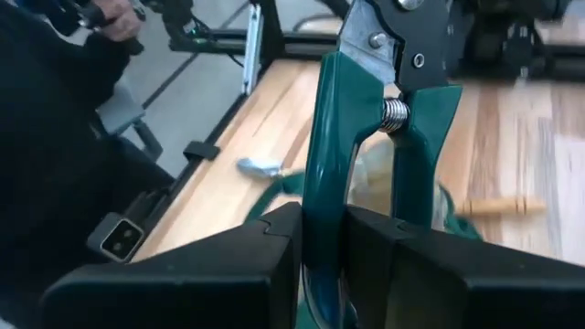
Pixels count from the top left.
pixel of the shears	<322, 183>
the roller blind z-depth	No roller blind in this image
